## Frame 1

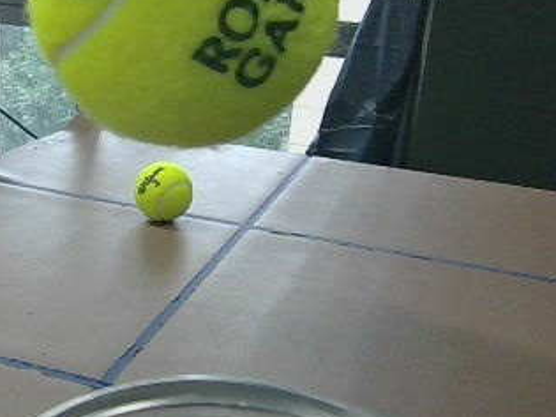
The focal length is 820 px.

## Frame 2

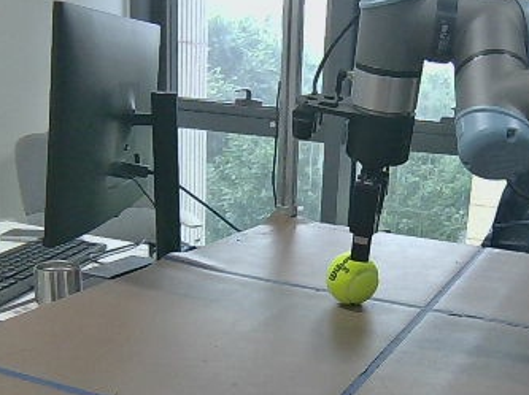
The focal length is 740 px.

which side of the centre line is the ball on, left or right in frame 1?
left

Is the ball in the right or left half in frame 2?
right

